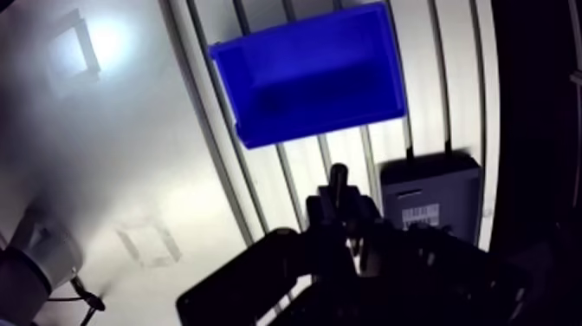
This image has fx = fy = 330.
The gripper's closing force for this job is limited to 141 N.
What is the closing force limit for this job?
141 N
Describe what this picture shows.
A dark gripper is seen over a pale slatted surface holding an open plastic bin and a dark box-like object with a label, beside a shiny metallic surface.
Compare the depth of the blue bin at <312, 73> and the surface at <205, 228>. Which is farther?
The surface at <205, 228>
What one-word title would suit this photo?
Bin
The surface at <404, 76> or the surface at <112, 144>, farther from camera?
The surface at <112, 144>
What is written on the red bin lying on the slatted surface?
The bin on the slatted surface is blue, not red, and no writing can be seen on it.
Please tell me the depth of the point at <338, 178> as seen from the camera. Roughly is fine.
17 centimeters
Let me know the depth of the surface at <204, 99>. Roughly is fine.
37 centimeters
